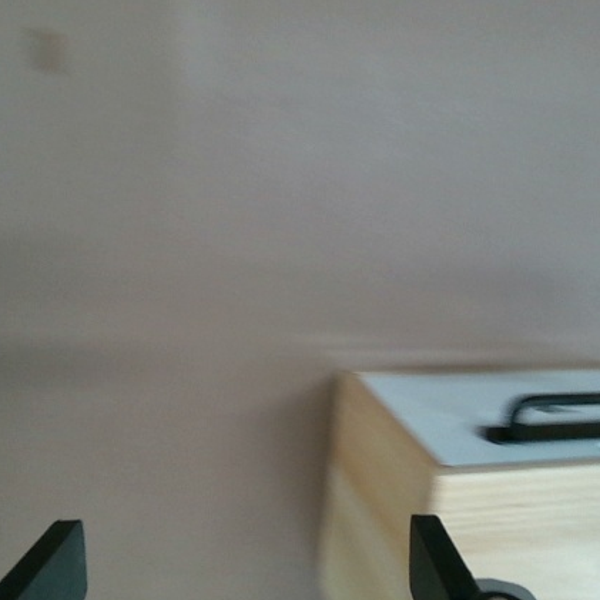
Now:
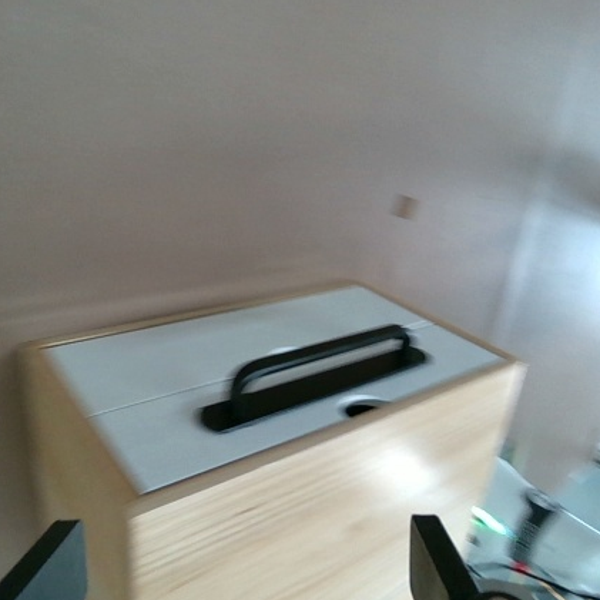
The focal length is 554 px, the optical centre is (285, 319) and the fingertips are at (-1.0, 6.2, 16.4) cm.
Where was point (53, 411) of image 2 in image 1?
[361, 418]
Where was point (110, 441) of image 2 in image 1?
[414, 432]
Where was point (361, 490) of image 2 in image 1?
out of view
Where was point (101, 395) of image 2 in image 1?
[404, 407]
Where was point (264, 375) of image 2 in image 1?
[535, 411]
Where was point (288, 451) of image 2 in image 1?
[556, 465]
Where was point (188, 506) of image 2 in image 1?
[475, 483]
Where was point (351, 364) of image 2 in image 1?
out of view
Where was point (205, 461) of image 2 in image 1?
[488, 457]
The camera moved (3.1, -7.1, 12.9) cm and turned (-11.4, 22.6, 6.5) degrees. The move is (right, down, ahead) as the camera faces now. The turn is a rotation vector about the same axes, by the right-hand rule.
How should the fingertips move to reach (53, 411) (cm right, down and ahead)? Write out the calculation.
Same point in image 1: (361, 418)
Lens distortion: small
Without the rotation = (361, 418) rotated by (11.4, -22.6, -6.5) degrees = (144, 310)
Disparity in y = 310 - 411 = -101 px
Pixels from centre = 310 - 319 = -9 px
Depth = (focal length · move down - pixels from centre · move ahead) / disparity = (554 · (-7.1) - (-9) · 12.9) / (-101) = (-3933.4 - (-116.1)) / (-101) = -3817.3 / (-101) = 37.8 cm
Right of the camera = (x - centre x) · depth / focal length = (53 - 285) · 37.8 / 554 = -15.8 cm
Down from the camera = (y - centre y) · depth / focal length = (411 - 319) · 37.8 / 554 = 6.3 cm
Offset = (right, down, depth) - fingertips = (-15.8, 6.3, 37.8) - (-1.0, 6.2, 16.4) = (-14.8, 0.1, 21.4) cm
Would the fingertips close on that exact spot? no
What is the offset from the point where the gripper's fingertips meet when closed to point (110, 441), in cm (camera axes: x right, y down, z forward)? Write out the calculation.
Same point in image 1: (414, 432)
Lens distortion: small
Without the rotation = (414, 432) rotated by (11.4, -22.6, -6.5) degrees = (197, 316)
Disparity in y = 316 - 441 = -125 px
Pixels from centre = 316 - 319 = -3 px
Depth = (focal length · move down - pixels from centre · move ahead) / disparity = (554 · (-7.1) - (-3) · 12.9) / (-125) = (-3933.4 - (-38.7)) / (-125) = -3894.7 / (-125) = 31.2 cm
Right of the camera = (x - centre x) · depth / focal length = (110 - 285) · 31.2 / 554 = -9.9 cm
Down from the camera = (y - centre y) · depth / focal length = (441 - 319) · 31.2 / 554 = 6.9 cm
Offset = (right, down, depth) - fingertips = (-9.9, 6.9, 31.2) - (-1.0, 6.2, 16.4) = (-8.9, 0.7, 14.8) cm
Would the fingertips close on that exact spot? no
